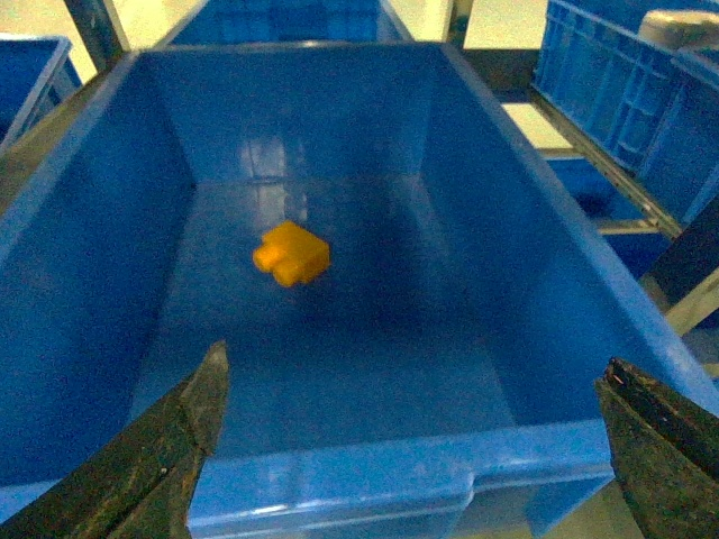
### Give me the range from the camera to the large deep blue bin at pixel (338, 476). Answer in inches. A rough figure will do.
About 6 inches.

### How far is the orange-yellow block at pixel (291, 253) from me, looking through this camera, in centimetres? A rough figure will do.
About 45 centimetres.

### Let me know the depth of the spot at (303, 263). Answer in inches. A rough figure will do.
About 18 inches.

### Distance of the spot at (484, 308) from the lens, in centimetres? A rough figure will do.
About 42 centimetres.

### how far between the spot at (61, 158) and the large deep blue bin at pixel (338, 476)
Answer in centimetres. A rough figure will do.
About 31 centimetres.

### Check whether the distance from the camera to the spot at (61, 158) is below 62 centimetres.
Yes.

